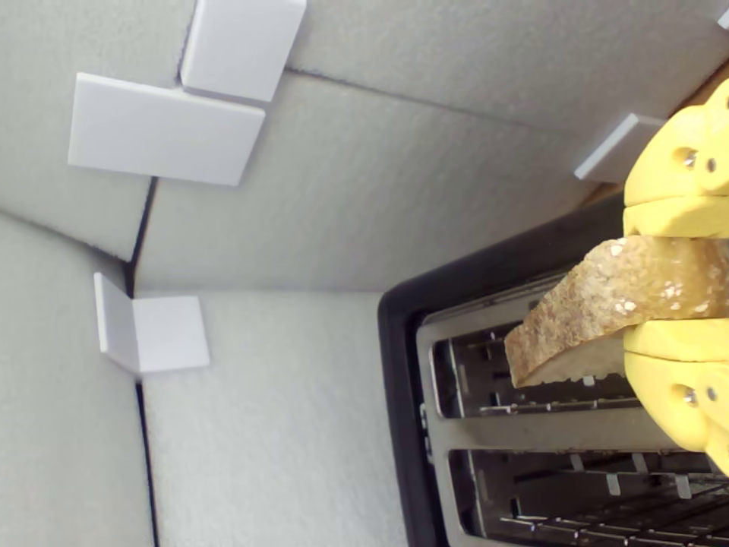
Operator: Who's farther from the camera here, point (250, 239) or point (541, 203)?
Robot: point (541, 203)
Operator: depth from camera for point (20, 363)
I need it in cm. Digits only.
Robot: 35.3
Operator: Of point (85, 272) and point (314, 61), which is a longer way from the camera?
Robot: point (85, 272)
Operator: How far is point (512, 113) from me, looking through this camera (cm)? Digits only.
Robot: 50.2
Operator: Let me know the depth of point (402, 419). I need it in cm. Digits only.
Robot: 44.8
